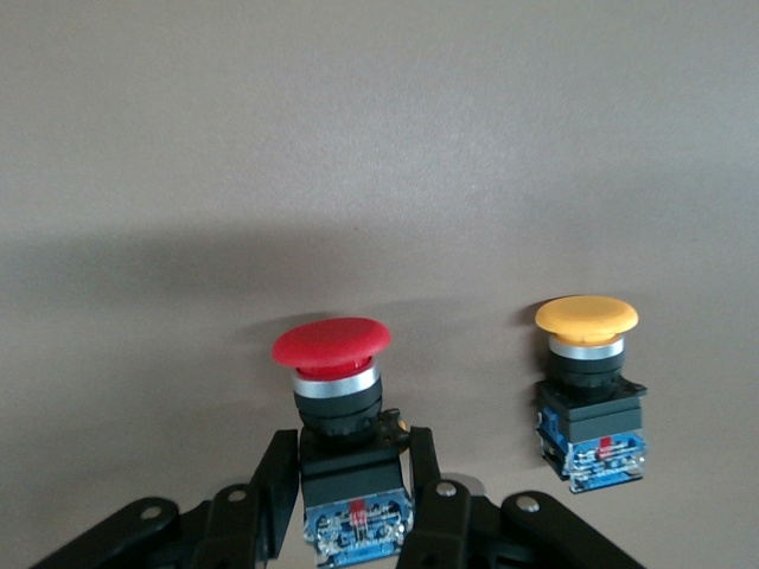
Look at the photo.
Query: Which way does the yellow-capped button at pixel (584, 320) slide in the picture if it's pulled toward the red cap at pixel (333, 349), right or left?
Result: left
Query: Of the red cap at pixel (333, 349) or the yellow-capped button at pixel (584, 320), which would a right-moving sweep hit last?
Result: the yellow-capped button
